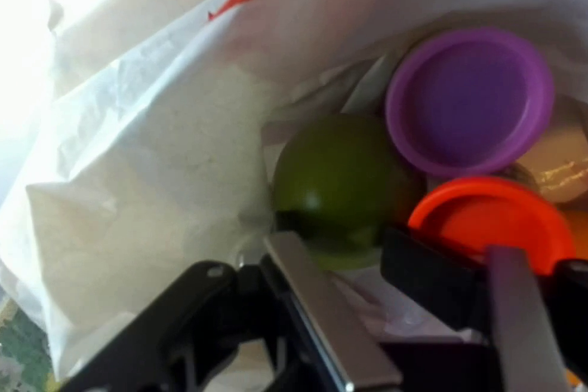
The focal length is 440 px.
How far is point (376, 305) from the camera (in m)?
0.231
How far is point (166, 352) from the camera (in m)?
0.085
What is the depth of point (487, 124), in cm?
13.8
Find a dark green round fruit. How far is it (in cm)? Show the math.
Location: (338, 167)
Opposite edges: (292, 138), (386, 226)
Apparent size = sqrt((386 - 292)**2 + (226 - 138)**2) = 129 px
Real size ~ 4.7 cm
Depth = focal length * real size / apparent size = 440 * 4.7 / 129 = 16.0 cm
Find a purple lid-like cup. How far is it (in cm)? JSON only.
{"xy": [467, 102], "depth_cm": 13.8}
